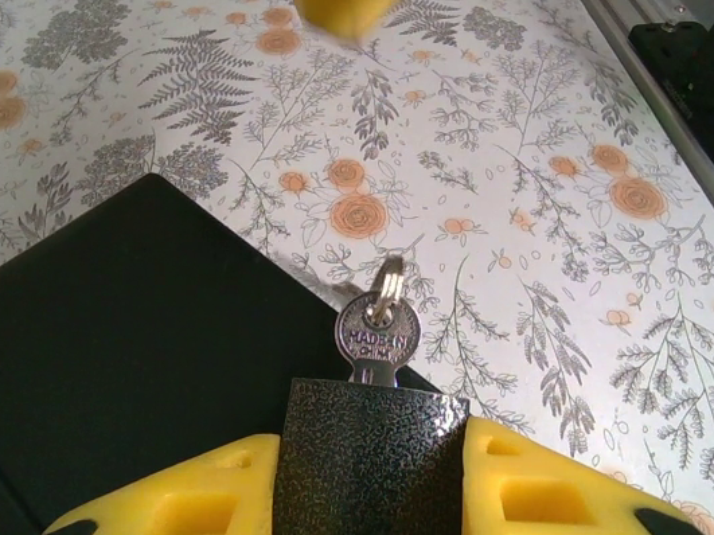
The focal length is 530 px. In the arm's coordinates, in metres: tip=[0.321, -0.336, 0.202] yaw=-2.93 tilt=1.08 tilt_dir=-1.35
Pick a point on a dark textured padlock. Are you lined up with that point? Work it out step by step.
Dark textured padlock: at (371, 472)
Spot straight below the gripper: (362, 455)
Gap right in the image ≈ 0.002 m
Gap up in the image ≈ -0.006 m
Image right, in the arm's axes = (cos(yaw), sin(yaw)) = (cos(-2.93), sin(-2.93)) = (-0.978, -0.210)
Image up, in the arm's axes = (-sin(yaw), cos(yaw)) = (0.210, -0.978)
Move = gap right · image right + gap up · image up = 0.002 · (-0.978, -0.210) + (-0.006) · (0.210, -0.978) = (-0.003, 0.005) m
Target = tip + move = (0.321, -0.336) + (-0.003, 0.005) = (0.318, -0.331) m
Length of the move = √((-0.003)² + 0.005²) = 0.006 m
Lined up (within 0.02 m)? 0.006 < 0.02, so yes
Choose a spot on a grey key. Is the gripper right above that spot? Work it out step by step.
Grey key: at (377, 335)
Spot straight below the gripper: (362, 455)
Gap right in the image ≈ 0.003 m
Gap up in the image ≈ 0.020 m
Image right, in the arm's axes = (cos(yaw), sin(yaw)) = (cos(-2.93), sin(-2.93)) = (-0.978, -0.210)
Image up, in the arm's axes = (-sin(yaw), cos(yaw)) = (0.210, -0.978)
Move = gap right · image right + gap up · image up = 0.003 · (-0.978, -0.210) + 0.020 · (0.210, -0.978) = (0.001, -0.020) m
Target = tip + move = (0.321, -0.336) + (0.001, -0.020) = (0.322, -0.356) m
Length of the move = √(0.001² + (-0.020)²) = 0.02002 m
Lined up (within 0.02 m)? 0.02002 ≥ 0.02, so no
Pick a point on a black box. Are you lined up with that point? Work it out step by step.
Black box: at (94, 343)
Spot straight below the gripper: (362, 455)
Gap right in the image ≈ -0.060 m
Gap up in the image ≈ 0.027 m
Image right, in the arm's axes = (cos(yaw), sin(yaw)) = (cos(-2.93), sin(-2.93)) = (-0.978, -0.210)
Image up, in the arm's axes = (-sin(yaw), cos(yaw)) = (0.210, -0.978)
Move = gap right · image right + gap up · image up = -0.060 · (-0.978, -0.210) + 0.027 · (0.210, -0.978) = (0.064, -0.014) m
Target = tip + move = (0.321, -0.336) + (0.064, -0.014) = (0.385, -0.350) m
Length of the move = √(0.064² + (-0.014)²) = 0.066 m
Lined up (within 0.02 m)? 0.066 ≥ 0.02, so no
